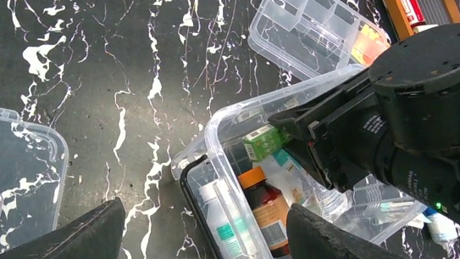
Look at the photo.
If the gripper must move away from the orange cap at (253, 176), should it shift right or left in this view?
A) left B) right
Answer:
A
Were the orange cap at (253, 176) dragged directly toward the gripper, would it drift left or right in this view?
A) left B) right
Answer:
A
If a horizontal line sweeps down the photo from its top edge, which would it touch first, the orange cap at (253, 176) or the small white bottle at (239, 255)?
A) the small white bottle B) the orange cap
Answer:
B
